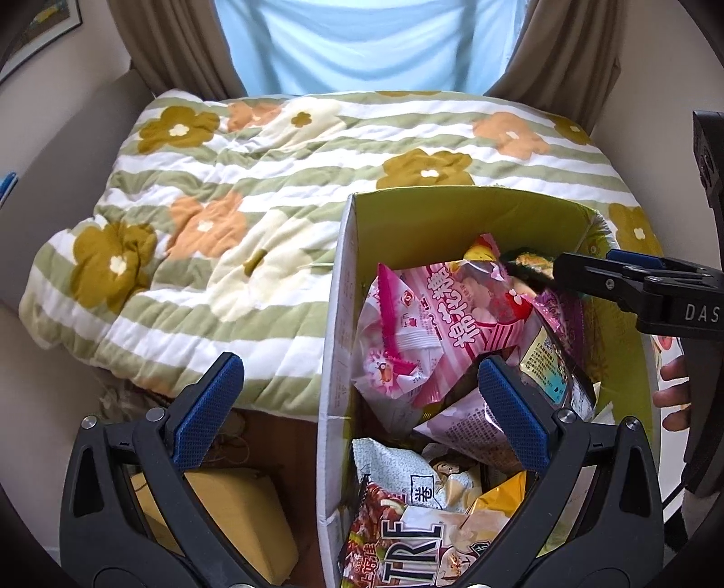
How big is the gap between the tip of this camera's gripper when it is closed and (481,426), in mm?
96

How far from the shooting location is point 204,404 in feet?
0.248

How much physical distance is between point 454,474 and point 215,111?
3.726 feet

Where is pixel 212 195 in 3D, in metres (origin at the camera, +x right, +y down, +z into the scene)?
(-0.406, -0.224, 0.658)

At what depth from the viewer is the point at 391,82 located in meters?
0.988

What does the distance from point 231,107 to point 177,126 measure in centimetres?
22.6

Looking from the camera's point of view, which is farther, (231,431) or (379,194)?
(231,431)

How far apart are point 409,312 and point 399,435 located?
0.308 feet

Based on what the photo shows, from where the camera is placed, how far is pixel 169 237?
1.813 ft

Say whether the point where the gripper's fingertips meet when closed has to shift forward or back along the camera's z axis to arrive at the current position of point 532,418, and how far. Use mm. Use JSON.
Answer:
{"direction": "back", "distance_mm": 64}

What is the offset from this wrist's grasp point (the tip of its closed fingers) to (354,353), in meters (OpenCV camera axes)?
(-0.005, 0.014, 0.045)

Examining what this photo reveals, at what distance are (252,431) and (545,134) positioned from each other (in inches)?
59.97

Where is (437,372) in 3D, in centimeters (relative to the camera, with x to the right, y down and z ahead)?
(5.0, 6.2, 17.1)

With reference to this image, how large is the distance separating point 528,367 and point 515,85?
1.280 m

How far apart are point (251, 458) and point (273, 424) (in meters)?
0.164

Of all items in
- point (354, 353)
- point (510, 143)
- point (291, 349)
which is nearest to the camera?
point (354, 353)

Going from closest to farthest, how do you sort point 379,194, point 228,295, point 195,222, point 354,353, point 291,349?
point 354,353, point 379,194, point 291,349, point 228,295, point 195,222

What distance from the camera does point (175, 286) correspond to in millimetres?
529

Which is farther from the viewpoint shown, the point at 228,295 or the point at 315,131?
the point at 315,131

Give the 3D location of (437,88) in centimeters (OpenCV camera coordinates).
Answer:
(34.1, -84.7, 100.5)

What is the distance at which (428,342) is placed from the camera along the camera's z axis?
0.174 metres

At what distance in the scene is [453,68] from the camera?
910 mm

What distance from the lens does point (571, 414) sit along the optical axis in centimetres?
6.2

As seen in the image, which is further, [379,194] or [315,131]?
[315,131]

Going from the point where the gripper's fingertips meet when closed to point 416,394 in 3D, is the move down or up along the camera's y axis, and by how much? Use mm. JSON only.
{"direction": "down", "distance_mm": 43}

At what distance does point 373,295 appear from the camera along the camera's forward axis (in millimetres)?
188

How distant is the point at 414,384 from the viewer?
0.535 feet
